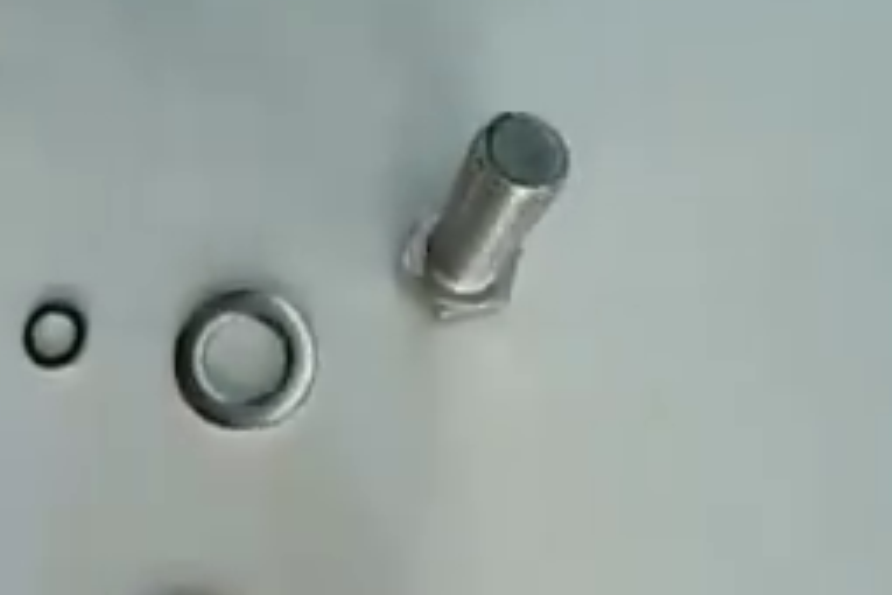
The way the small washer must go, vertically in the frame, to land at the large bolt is up.
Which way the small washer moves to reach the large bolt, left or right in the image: right.
